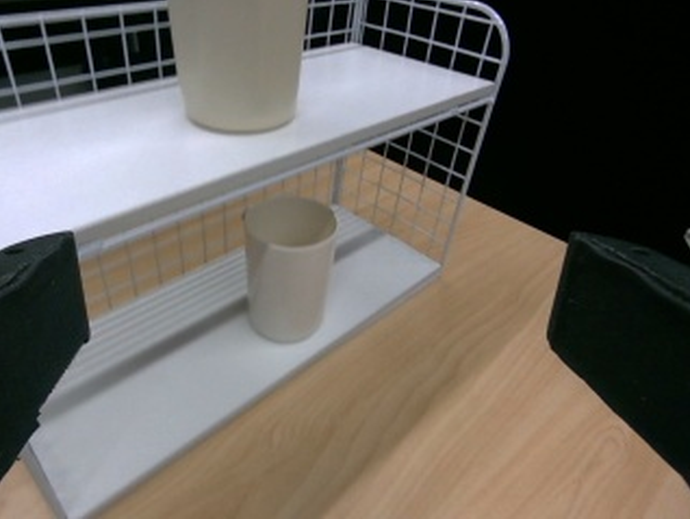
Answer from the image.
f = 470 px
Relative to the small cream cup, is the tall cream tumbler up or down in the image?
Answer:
up
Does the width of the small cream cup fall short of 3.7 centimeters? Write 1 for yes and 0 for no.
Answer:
0
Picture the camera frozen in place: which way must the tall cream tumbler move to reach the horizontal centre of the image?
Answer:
right
